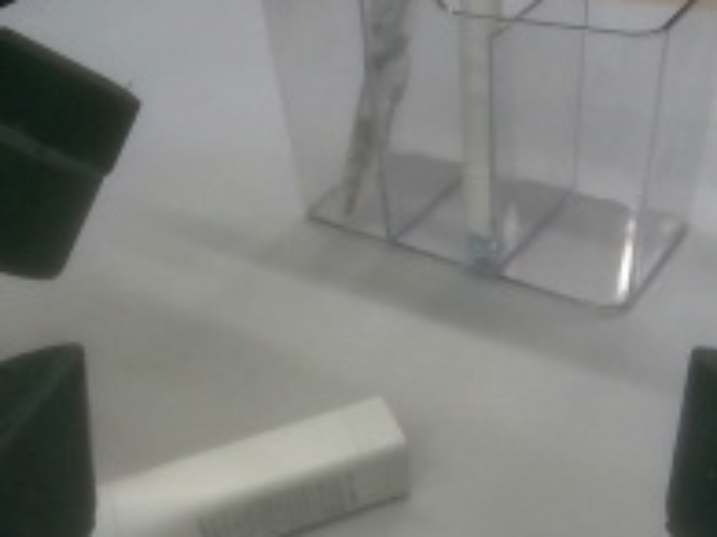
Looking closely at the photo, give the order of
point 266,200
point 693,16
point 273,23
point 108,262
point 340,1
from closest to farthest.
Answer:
point 693,16
point 340,1
point 273,23
point 108,262
point 266,200

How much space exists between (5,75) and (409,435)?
0.141 meters

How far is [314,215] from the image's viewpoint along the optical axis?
12.01 inches

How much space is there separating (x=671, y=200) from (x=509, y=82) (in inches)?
2.48

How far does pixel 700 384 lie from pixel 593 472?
0.114 meters

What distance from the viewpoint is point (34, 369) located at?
0.084m

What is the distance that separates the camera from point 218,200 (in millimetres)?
328

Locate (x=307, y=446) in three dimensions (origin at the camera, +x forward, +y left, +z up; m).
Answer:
(0.189, 0.013, -0.043)

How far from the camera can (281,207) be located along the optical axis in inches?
12.56

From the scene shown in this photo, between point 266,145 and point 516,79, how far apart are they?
6.49 inches

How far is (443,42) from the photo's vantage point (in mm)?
227

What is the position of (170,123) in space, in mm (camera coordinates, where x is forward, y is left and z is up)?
(393, 92, 71)

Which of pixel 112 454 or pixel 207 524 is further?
pixel 112 454

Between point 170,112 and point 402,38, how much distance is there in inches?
7.86

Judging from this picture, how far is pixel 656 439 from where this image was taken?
0.677 feet

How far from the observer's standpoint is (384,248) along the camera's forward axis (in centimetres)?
28.8

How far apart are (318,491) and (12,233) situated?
9.2 centimetres

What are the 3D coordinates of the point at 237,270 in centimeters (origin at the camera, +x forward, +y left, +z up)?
(28.7, 4.4, -0.1)

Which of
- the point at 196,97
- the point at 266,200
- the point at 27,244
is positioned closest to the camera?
the point at 27,244

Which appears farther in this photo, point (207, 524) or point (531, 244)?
point (531, 244)

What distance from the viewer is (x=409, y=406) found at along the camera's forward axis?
225 mm

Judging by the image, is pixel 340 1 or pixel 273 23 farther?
pixel 273 23

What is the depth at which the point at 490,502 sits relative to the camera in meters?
0.196
